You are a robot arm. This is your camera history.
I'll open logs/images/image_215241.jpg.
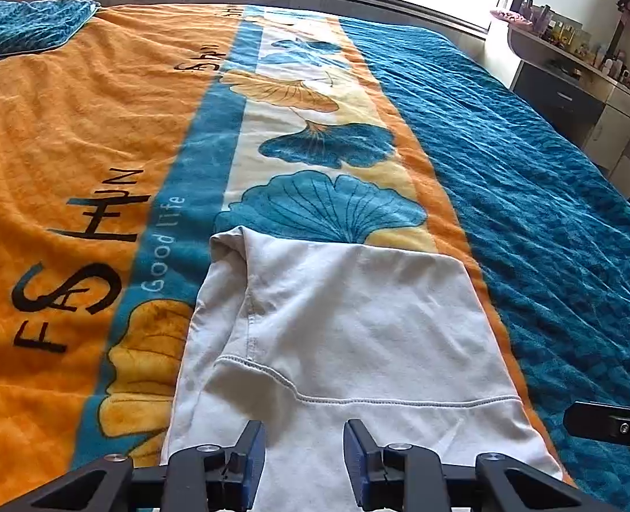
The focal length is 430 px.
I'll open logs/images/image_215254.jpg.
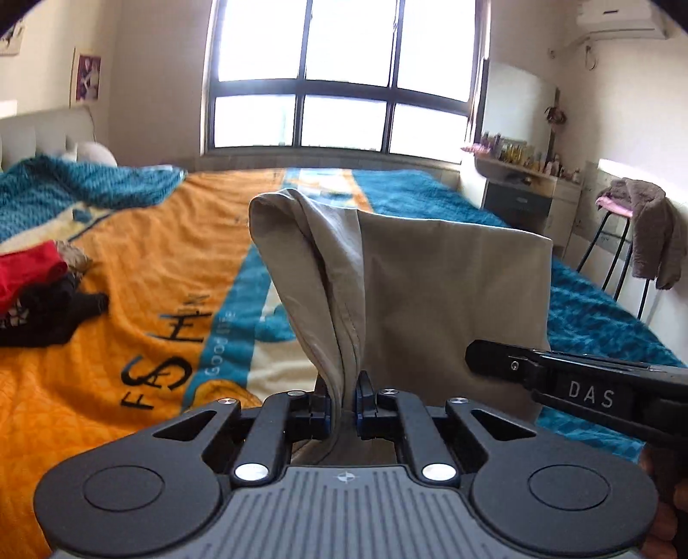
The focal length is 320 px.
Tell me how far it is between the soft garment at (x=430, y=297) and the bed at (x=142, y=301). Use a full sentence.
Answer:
The bed at (x=142, y=301) lies at a distance from the soft garment at (x=430, y=297) of about 45.4 cm.
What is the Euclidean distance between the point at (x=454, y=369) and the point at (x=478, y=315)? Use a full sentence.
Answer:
Taking depth into account, the point at (x=454, y=369) and the point at (x=478, y=315) are 3.3 cm apart.
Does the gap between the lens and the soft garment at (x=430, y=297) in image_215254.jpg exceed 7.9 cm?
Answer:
yes
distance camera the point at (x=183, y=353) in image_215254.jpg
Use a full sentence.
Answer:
From the lens, the point at (x=183, y=353) in image_215254.jpg is about 34.9 cm away.
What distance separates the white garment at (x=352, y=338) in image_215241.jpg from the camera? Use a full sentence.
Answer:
The white garment at (x=352, y=338) in image_215241.jpg sits 28.5 cm from the camera.
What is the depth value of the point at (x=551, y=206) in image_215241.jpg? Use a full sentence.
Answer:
The z-distance from the camera to the point at (x=551, y=206) in image_215241.jpg is 53.4 cm.
